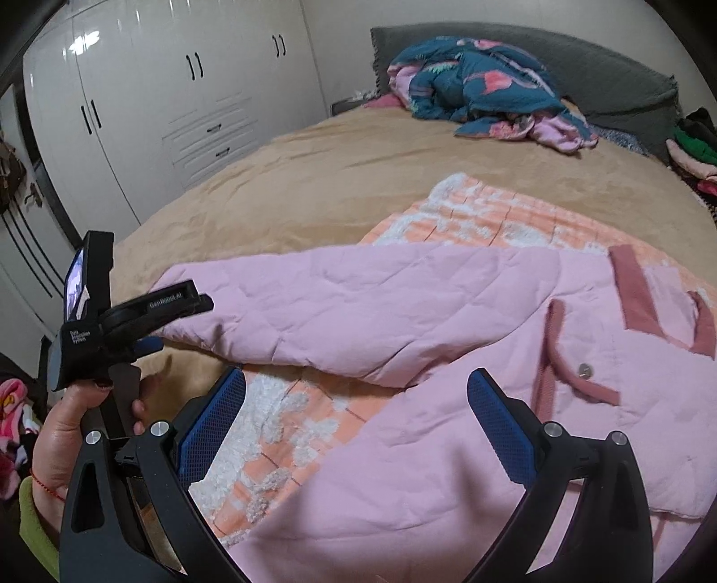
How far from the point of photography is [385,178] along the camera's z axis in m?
0.55

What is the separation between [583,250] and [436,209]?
24.5 cm

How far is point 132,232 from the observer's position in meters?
1.36

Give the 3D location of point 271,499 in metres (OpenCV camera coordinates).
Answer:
(-0.065, 0.156, 0.159)

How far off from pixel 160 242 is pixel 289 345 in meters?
0.59

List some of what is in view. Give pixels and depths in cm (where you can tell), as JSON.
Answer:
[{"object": "metal snap", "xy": [585, 369], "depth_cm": 15.1}, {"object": "collar", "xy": [632, 292]}, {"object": "headboard", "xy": [605, 76]}, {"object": "tan bed", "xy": [341, 166], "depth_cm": 65.2}, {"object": "pink quilted jacket", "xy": [471, 359], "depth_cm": 20.0}, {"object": "teal floral quilt", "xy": [475, 85], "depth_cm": 67.6}]

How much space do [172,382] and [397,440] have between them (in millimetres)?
266

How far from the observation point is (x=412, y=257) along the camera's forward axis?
0.29 metres

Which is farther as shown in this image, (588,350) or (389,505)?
(588,350)

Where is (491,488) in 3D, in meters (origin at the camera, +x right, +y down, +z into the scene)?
(0.089, 0.129, 0.134)

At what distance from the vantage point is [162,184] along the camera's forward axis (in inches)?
56.07

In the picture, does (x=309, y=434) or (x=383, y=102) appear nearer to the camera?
(x=309, y=434)

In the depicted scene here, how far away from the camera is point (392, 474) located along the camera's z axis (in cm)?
15.3

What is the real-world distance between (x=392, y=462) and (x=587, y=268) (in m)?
0.30

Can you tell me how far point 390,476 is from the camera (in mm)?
152

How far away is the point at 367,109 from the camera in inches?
52.35

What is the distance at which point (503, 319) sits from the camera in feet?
0.72

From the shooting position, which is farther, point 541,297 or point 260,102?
point 260,102
